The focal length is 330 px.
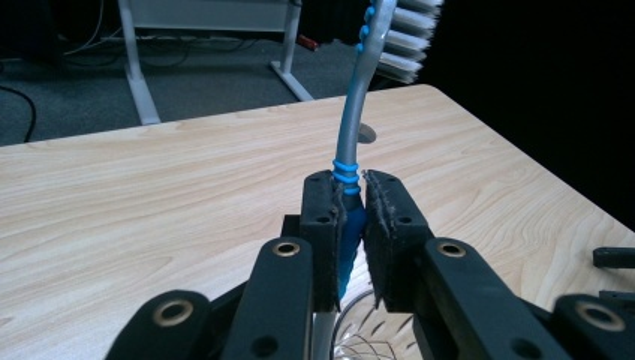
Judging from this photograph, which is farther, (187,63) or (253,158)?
(187,63)

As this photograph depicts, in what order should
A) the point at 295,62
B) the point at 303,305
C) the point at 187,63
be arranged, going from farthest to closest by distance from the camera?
the point at 295,62 → the point at 187,63 → the point at 303,305

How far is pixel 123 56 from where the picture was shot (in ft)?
5.531

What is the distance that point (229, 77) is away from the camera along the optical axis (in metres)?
1.769

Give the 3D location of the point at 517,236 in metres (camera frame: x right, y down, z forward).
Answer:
(0.232, 0.065, 0.372)

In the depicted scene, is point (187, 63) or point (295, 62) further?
point (295, 62)

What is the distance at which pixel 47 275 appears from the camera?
22.9 centimetres

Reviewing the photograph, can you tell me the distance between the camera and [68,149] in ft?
1.024

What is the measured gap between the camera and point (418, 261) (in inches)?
3.00

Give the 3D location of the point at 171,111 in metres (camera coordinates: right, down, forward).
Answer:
(-0.647, -0.303, 1.445)

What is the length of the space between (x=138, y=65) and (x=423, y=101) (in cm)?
140.8

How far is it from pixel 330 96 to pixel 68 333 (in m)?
1.796

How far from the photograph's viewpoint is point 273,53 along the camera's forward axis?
2096 mm

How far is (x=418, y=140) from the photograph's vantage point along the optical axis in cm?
46.9

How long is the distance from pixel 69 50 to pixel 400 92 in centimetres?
175.3

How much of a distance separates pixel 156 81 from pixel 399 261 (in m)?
1.771

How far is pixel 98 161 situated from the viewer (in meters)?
0.311

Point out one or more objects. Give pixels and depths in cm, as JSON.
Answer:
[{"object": "toothbrush", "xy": [352, 143], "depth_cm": 9.5}]
